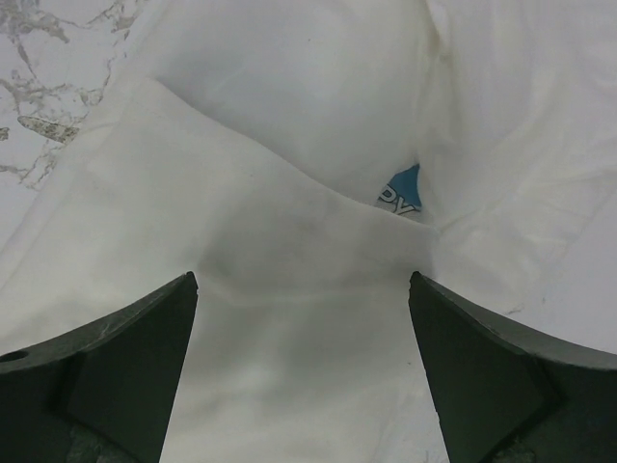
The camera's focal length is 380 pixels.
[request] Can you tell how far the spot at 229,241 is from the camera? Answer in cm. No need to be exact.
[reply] 17
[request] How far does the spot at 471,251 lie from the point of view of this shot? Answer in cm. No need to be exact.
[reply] 21
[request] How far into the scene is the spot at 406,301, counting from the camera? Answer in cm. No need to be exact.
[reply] 18
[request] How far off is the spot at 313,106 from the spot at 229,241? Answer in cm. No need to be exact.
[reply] 8
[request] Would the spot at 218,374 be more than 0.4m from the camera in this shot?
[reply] no
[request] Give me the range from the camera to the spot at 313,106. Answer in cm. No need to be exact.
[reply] 18
